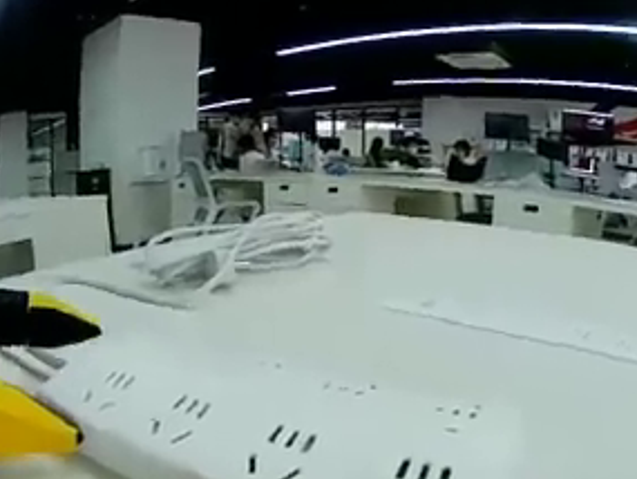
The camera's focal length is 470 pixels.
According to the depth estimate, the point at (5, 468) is 168 millimeters from the camera.
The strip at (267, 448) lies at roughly 141 millimeters from the camera.
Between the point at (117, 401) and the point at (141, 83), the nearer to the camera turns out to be the point at (117, 401).
